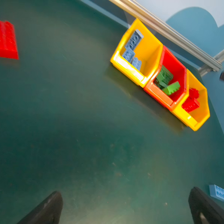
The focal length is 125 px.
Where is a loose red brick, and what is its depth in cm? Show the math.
Location: (4, 38)
Edges: (1, 20), (6, 57)
Apparent size = sqrt((6 - 1)^2 + (57 - 20)^2) = 37 px
True size ≈ 6.5 cm
Depth = focal length * true size / apparent size = 125 * 6.5 / 37 = 22.0 cm
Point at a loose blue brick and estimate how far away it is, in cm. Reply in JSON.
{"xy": [218, 192], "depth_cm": 40.7}
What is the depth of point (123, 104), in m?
0.35
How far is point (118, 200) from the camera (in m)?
0.25
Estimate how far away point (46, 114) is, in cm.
23.7
